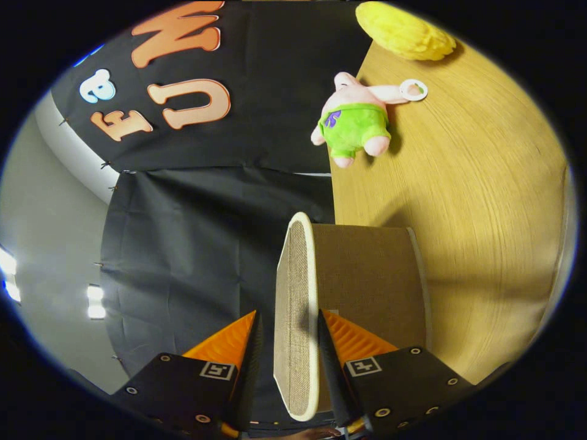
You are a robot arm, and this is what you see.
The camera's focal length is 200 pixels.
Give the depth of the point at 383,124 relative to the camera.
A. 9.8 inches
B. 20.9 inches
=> A. 9.8 inches
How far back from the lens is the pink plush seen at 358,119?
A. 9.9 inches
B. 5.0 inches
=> A. 9.9 inches
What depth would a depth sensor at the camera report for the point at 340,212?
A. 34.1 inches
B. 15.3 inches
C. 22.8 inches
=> C. 22.8 inches
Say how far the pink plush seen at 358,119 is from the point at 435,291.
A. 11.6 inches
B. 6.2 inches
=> A. 11.6 inches
